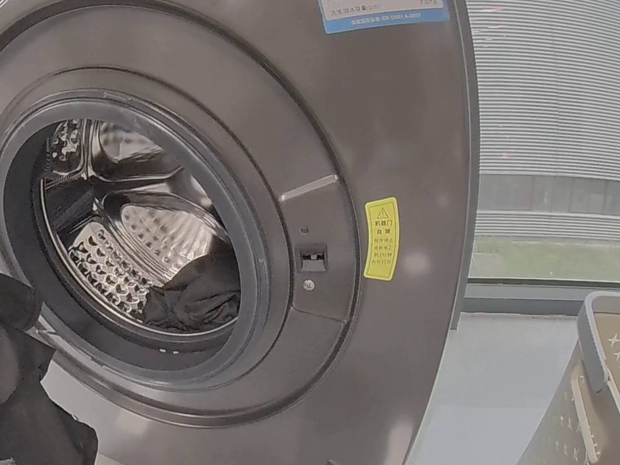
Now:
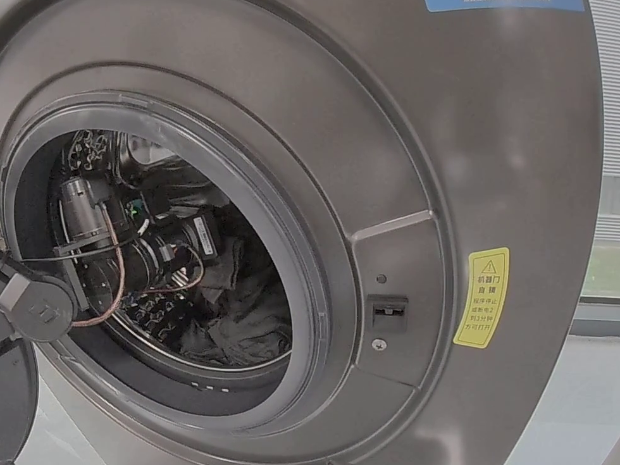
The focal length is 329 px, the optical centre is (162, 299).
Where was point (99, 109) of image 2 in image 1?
[87, 102]
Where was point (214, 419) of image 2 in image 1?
[176, 373]
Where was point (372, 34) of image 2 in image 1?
[287, 49]
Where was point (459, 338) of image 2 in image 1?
[368, 272]
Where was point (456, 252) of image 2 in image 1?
[358, 206]
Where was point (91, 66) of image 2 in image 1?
[79, 69]
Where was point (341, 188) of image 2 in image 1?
[270, 162]
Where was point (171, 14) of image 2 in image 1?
[145, 32]
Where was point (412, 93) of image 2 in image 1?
[316, 90]
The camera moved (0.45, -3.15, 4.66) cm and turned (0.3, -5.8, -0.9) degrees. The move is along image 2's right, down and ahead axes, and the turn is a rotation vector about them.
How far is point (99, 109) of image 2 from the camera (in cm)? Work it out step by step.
In image 1: (87, 102)
Lens distortion: too large to triangulate
Estimated depth ~ 17.4 cm
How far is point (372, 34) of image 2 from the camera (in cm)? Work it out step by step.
In image 1: (287, 49)
Lens distortion: too large to triangulate
Estimated depth ~ 8.6 cm
